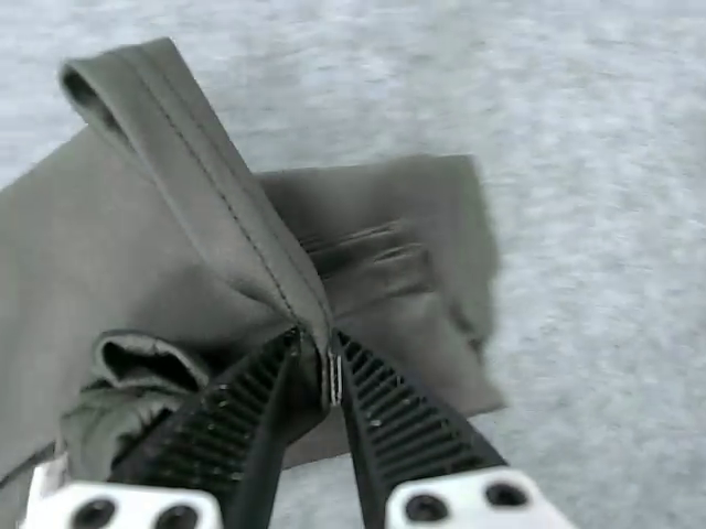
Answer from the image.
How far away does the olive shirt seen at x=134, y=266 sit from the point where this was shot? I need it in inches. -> 6.7 in
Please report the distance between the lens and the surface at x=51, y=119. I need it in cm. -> 21.3 cm
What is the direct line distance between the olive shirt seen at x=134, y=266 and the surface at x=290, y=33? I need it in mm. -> 135 mm
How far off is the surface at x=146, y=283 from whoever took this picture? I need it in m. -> 0.171 m
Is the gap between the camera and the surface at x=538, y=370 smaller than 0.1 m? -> no
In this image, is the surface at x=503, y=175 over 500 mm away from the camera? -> no
